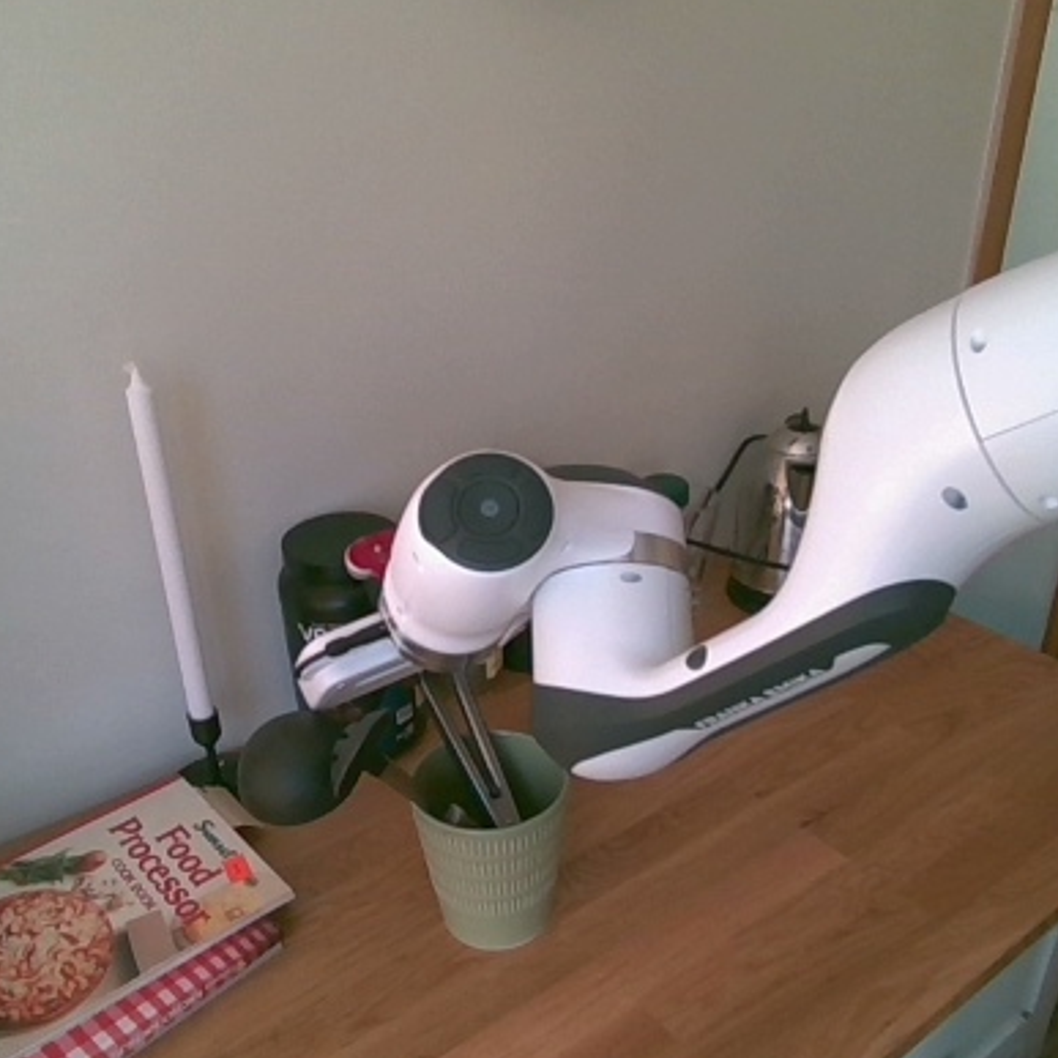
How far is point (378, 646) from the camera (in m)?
0.724
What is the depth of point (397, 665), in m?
0.759
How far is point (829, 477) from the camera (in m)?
0.498
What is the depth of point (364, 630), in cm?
70.7
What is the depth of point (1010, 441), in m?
0.437
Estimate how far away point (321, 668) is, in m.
0.717
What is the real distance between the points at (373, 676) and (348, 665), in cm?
4.4
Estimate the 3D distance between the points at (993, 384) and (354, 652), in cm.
43.3
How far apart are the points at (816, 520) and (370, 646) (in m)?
0.331
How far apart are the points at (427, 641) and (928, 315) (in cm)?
34.3
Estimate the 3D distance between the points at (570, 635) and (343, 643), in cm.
16.9
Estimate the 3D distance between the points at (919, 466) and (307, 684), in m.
0.441
